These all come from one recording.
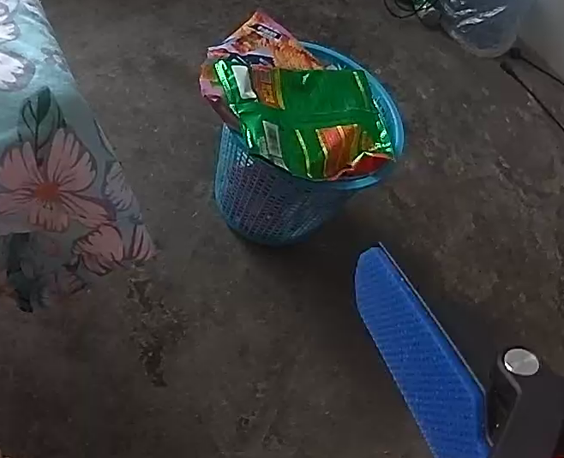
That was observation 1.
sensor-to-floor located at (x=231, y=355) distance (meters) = 0.707
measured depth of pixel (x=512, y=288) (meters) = 0.915
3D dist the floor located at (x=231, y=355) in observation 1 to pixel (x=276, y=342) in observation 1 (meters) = 0.067
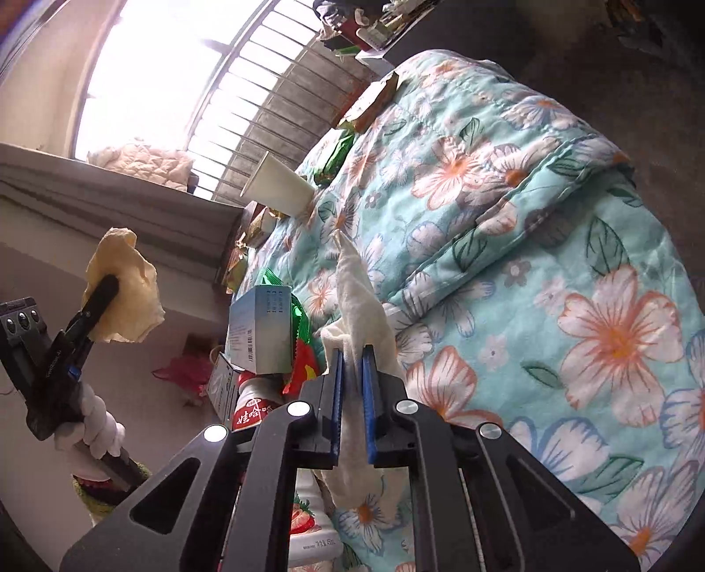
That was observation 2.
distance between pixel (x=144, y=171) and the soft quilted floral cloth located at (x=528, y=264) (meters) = 2.119
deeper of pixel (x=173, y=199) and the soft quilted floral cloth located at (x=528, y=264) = pixel (x=173, y=199)
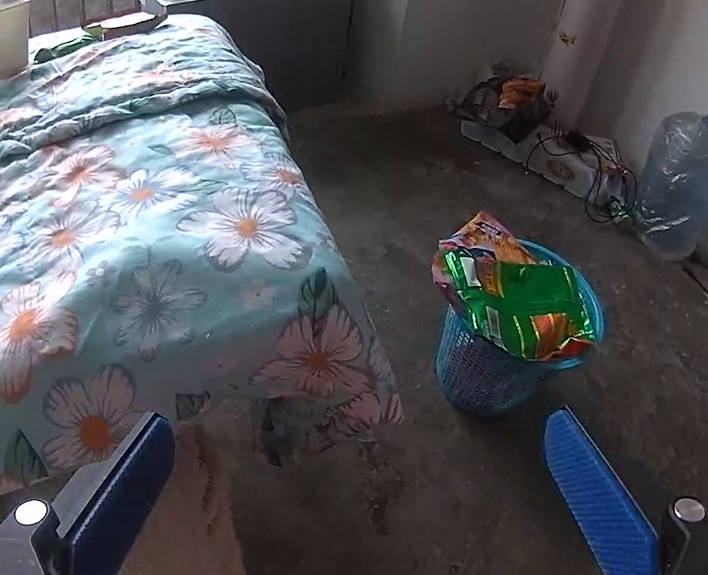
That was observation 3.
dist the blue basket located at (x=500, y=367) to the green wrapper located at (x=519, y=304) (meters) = 0.092
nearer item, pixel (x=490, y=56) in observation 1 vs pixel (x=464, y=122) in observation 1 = pixel (x=464, y=122) in observation 1
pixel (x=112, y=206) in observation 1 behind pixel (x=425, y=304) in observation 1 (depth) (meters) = 0.161
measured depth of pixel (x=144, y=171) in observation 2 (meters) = 1.350
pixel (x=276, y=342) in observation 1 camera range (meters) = 0.735
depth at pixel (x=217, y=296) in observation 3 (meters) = 0.227
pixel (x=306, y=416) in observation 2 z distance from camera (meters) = 0.075
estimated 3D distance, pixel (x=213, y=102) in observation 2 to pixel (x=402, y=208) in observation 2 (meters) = 2.254
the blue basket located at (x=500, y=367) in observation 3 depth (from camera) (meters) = 0.607
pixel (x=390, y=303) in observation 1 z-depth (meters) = 0.108
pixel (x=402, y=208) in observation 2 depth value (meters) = 0.193
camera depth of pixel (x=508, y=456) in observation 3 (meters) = 0.701
